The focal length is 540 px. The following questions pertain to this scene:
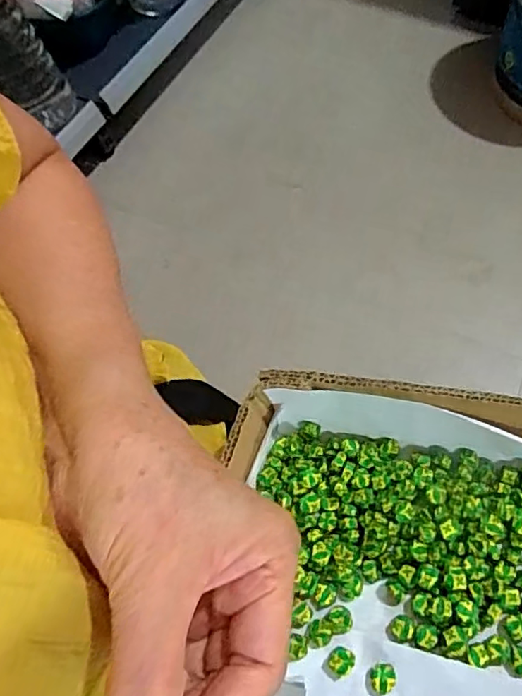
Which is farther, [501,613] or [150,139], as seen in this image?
[150,139]

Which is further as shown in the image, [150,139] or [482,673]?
[150,139]

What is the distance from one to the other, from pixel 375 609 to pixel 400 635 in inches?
0.80

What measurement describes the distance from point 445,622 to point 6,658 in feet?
0.66

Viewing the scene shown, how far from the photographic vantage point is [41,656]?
187mm

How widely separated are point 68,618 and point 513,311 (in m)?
0.78

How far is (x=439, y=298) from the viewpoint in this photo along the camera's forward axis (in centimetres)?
83.6

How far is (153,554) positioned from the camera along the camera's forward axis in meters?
0.17

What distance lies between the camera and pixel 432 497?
0.30 meters

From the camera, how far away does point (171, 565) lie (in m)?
0.17

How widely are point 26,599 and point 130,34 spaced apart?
94.9cm

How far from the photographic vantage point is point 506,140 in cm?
96.6

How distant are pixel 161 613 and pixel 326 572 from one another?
167 mm

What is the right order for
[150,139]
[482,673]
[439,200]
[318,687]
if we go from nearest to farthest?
[482,673]
[318,687]
[439,200]
[150,139]

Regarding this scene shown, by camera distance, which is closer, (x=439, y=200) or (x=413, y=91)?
(x=439, y=200)

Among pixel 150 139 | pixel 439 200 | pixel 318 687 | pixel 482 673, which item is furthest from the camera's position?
pixel 150 139

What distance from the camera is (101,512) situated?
0.18 meters

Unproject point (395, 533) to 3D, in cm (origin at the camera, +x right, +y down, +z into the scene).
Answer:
(8.1, 10.5, 30.4)

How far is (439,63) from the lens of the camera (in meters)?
0.98

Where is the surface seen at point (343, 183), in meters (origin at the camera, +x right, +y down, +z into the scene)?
(0.157, -0.297, 0.930)

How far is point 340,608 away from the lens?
0.30 meters

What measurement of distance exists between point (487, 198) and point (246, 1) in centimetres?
65.3

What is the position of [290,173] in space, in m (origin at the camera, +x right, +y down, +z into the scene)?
(0.065, -0.321, 0.965)
